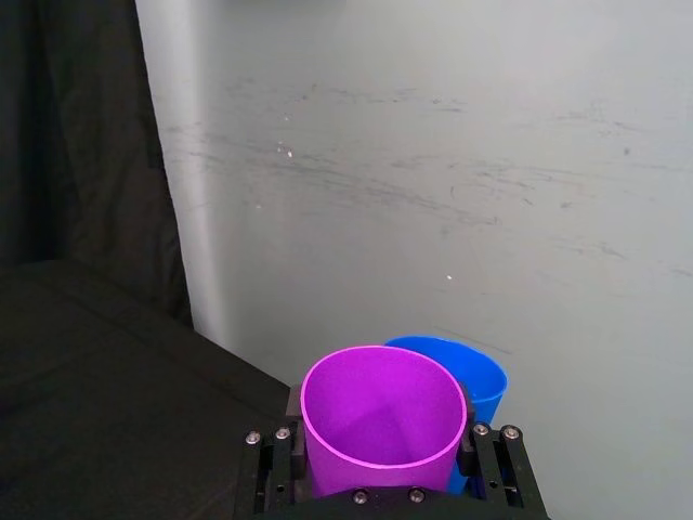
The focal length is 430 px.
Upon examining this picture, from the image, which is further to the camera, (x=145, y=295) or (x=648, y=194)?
(x=145, y=295)

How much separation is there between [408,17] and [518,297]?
0.40 meters

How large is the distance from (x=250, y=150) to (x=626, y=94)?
591 mm

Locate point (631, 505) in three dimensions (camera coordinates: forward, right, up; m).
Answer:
(0.573, 0.387, -0.332)

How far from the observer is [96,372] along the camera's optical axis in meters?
0.47

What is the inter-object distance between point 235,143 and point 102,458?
601 mm

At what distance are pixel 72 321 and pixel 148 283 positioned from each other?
319 mm

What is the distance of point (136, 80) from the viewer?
752 mm

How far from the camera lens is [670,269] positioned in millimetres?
465

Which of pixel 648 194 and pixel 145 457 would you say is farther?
pixel 648 194

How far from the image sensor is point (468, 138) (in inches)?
21.83

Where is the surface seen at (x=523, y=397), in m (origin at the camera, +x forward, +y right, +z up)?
(0.619, 0.260, -0.199)

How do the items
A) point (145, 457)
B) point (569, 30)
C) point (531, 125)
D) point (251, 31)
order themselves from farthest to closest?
point (251, 31)
point (531, 125)
point (569, 30)
point (145, 457)

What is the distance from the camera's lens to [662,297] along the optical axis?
478mm

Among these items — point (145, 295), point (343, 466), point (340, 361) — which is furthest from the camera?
point (145, 295)

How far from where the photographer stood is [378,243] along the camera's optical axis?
27.10 inches

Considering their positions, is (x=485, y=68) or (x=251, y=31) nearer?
(x=485, y=68)

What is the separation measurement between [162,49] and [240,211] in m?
0.34

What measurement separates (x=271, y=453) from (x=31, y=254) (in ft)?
2.54

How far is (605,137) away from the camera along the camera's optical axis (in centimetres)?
46.4

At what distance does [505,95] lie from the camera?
513 millimetres

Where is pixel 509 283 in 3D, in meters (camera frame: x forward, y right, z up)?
(0.580, 0.223, -0.031)

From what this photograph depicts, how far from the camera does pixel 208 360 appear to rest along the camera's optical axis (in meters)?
0.49
